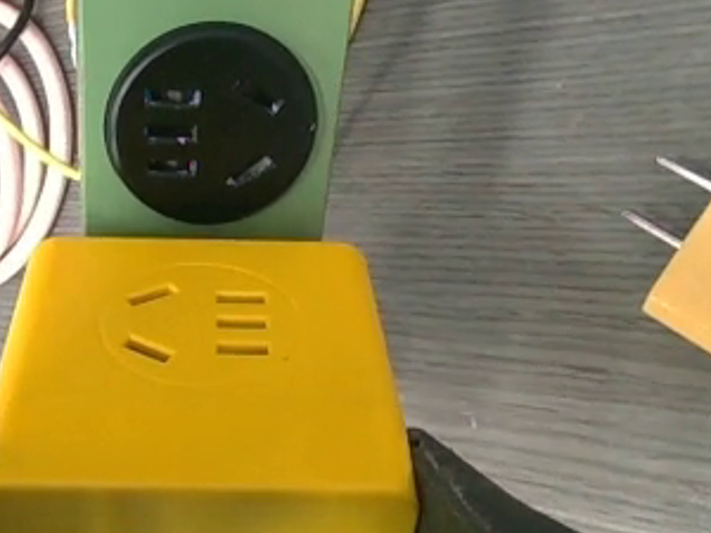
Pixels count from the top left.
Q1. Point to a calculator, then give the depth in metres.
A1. Not in the image

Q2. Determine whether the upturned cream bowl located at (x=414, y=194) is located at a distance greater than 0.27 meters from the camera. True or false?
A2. Can't see any upturned cream bowl

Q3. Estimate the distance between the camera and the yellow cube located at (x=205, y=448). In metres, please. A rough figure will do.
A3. 0.12

